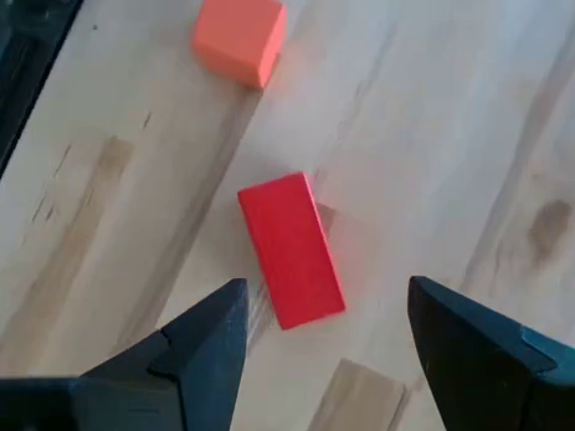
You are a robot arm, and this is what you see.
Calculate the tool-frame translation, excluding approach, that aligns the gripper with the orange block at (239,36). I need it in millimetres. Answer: Left: 33 millimetres, up: 70 millimetres
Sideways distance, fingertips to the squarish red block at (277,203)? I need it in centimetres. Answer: Left: 1.8 centimetres
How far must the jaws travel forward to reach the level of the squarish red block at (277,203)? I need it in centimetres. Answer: Approximately 6.1 centimetres
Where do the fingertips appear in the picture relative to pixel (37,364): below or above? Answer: Above
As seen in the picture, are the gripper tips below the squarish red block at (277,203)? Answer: Yes
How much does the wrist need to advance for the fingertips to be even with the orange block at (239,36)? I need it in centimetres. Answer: Approximately 8.2 centimetres
